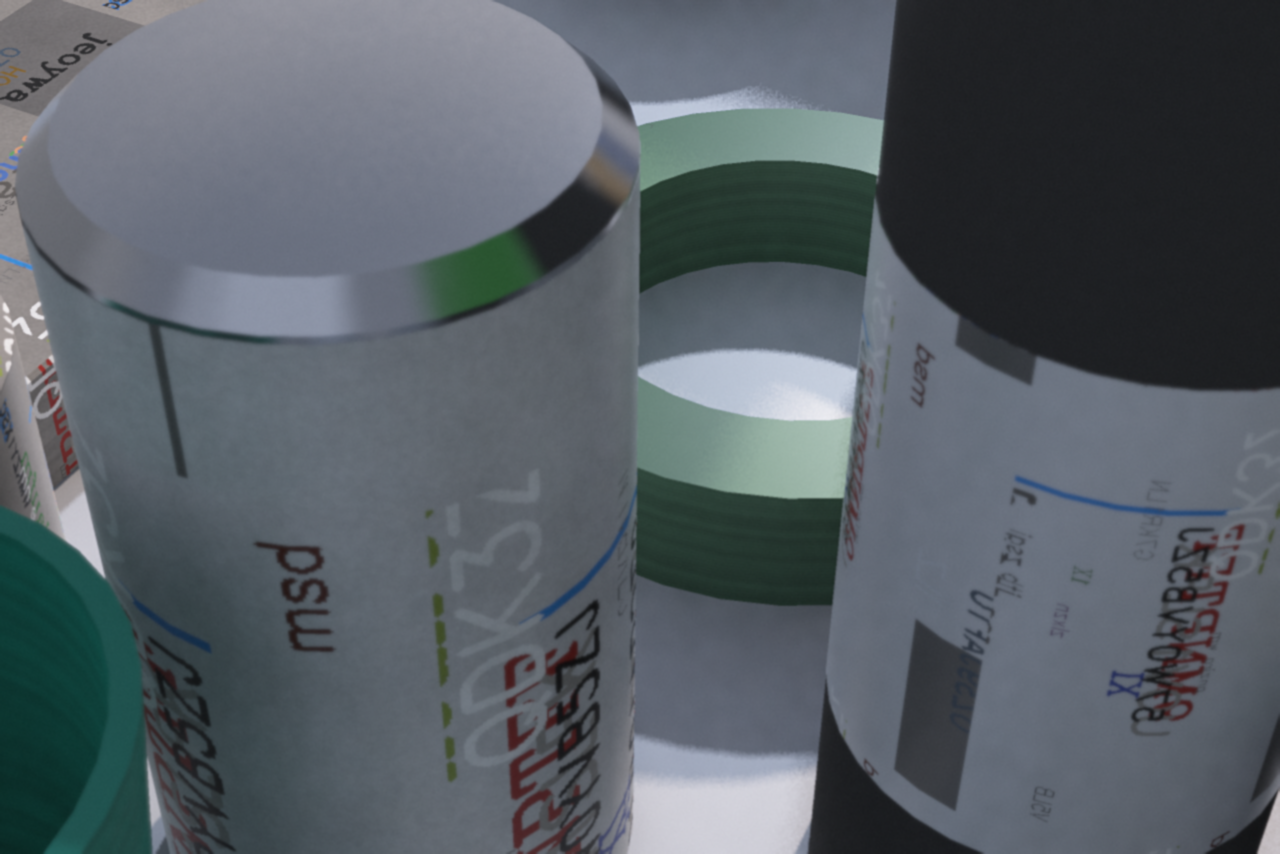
### distance the point at column 818, row 61 and the can at column 357, row 416
Use centimeters. Round it. Answer in a sentence.
A straight line from the point at column 818, row 61 to the can at column 357, row 416 would be 28 cm long.

### Could you work out the distance between the point at column 1237, row 624 and the point at column 154, row 697? Use centimeters. Round it. Answer in a sentence.
Going straight from the point at column 1237, row 624 to the point at column 154, row 697 covers 12 cm.

### Give an estimate of the distance between the point at column 917, row 496 and the point at column 44, row 733. Use centimeters. Round it. Answer in a sentence.
The segment joining the point at column 917, row 496 and the point at column 44, row 733 has a length of 10 cm.

### What's the distance from my viewpoint to the point at column 917, row 496? Use centimeters. Round it. Answer in a sentence.
The distance from the camera to the point at column 917, row 496 comes out to 22 cm.

### Distance of the point at column 44, row 733 from the lens? Use centimeters. Round it. Answer in a sentence.
From the lens, the point at column 44, row 733 is about 22 cm away.

### Guess how far the can at column 357, row 416 is from the lens. Use centimeters. Round it. Answer in a sentence.
The can at column 357, row 416 has a depth from the camera of 20 cm.

